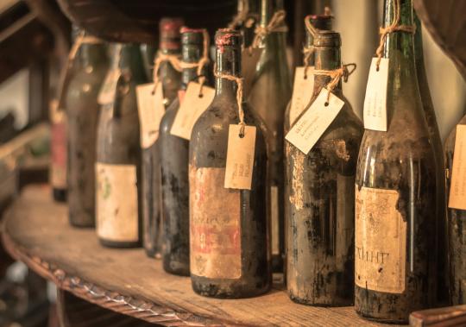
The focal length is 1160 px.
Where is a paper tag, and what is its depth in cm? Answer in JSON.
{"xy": [376, 97], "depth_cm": 110.5}
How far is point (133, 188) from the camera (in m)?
1.453
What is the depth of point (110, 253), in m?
1.432
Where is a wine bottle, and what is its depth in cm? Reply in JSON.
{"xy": [439, 162], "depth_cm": 120.6}
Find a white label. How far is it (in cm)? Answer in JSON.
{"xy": [116, 202], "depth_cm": 144.8}
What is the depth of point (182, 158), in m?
1.292
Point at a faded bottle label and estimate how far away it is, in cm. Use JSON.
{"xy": [214, 225], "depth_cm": 119.1}
